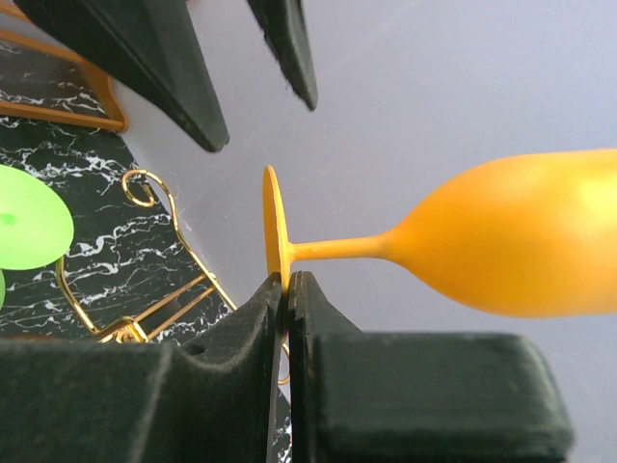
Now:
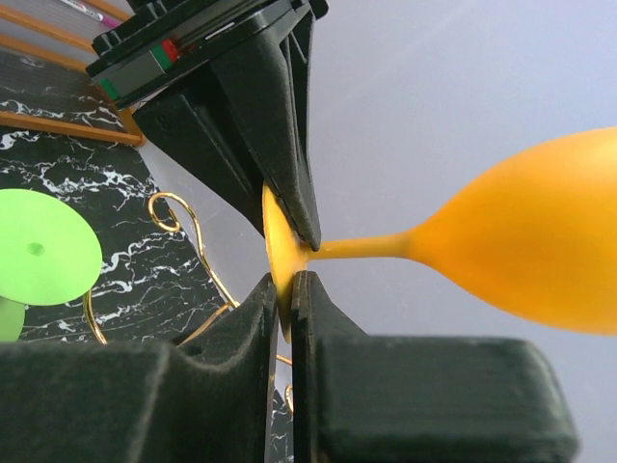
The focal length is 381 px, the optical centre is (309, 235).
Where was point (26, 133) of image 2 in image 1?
[6, 119]
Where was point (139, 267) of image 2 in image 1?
[124, 250]
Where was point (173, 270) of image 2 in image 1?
[158, 252]
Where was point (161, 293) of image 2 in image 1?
[147, 275]
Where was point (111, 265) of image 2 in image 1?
[96, 248]
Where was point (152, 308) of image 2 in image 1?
[139, 289]
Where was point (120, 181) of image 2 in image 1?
[103, 166]
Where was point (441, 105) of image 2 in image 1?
[415, 82]
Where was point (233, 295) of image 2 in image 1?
[219, 277]
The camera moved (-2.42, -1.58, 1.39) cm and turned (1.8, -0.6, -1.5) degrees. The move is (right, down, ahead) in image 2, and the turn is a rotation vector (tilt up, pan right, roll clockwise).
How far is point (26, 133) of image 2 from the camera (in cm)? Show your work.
In image 1: (6, 119)
Lens distortion: small
With the camera's turn undone = (6, 119) rotated by (-1.8, 0.6, 1.5) degrees = (18, 125)
Parallax in x = 18 − 26 = -8 px, too small to triangulate
Estimated depth ≈ 56.6 cm
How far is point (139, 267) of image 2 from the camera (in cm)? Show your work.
In image 1: (124, 250)
Lens distortion: small
With the camera's turn undone = (124, 250) rotated by (-1.8, 0.6, 1.5) degrees = (128, 257)
Parallax in x = 128 − 139 = -11 px
Pixels from centre = 128 − 309 = -181 px
Depth = (focal length × move right − pixels from centre × move ahead) ÷ parallax = (381 × (-2.42) − (-181) × 1.39) ÷ (-11) = (-922.02 − (-251.59)) ÷ (-11) = -670.43 ÷ (-11) = 60.9 cm
